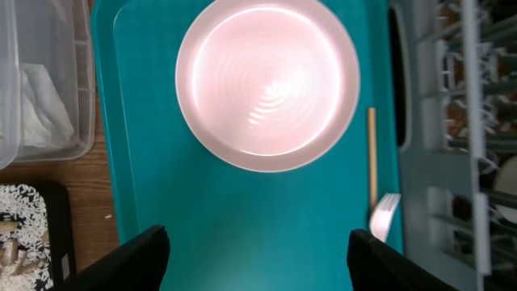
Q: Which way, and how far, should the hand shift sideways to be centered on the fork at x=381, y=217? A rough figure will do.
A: right: 14 cm
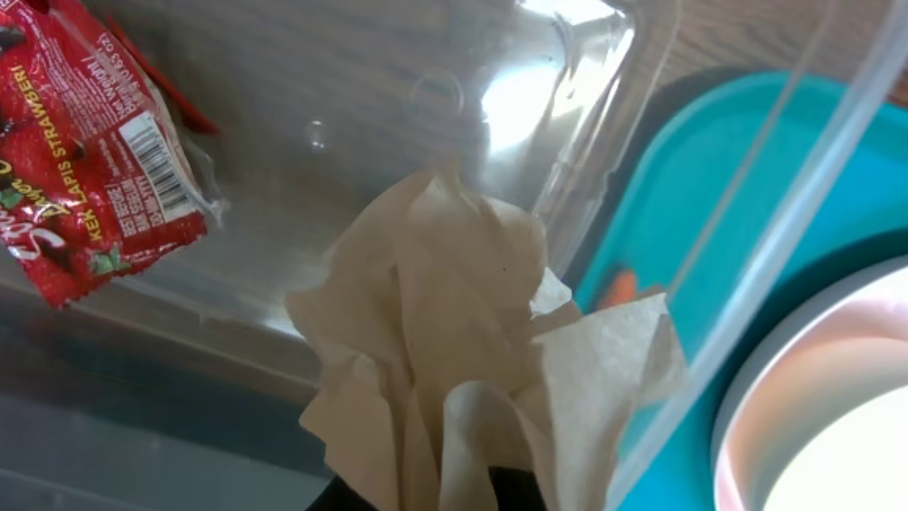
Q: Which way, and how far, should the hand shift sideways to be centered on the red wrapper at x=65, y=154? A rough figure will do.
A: left: 12 cm
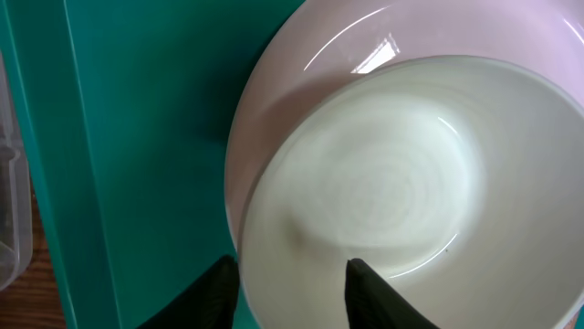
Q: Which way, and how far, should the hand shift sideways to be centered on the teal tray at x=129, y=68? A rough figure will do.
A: left: 7 cm
